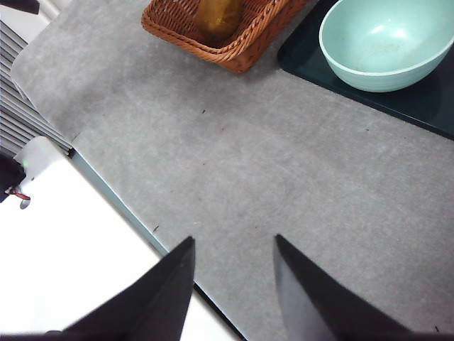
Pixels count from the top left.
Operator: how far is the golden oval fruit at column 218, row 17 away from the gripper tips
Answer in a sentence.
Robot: Measured from the fingertips, the golden oval fruit at column 218, row 17 is 14.1 in away.
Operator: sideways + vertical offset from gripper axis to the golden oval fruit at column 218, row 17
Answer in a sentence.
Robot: The sideways and vertical offset from the gripper's axis to the golden oval fruit at column 218, row 17 is 0.7 in to the left and 4.1 in up.
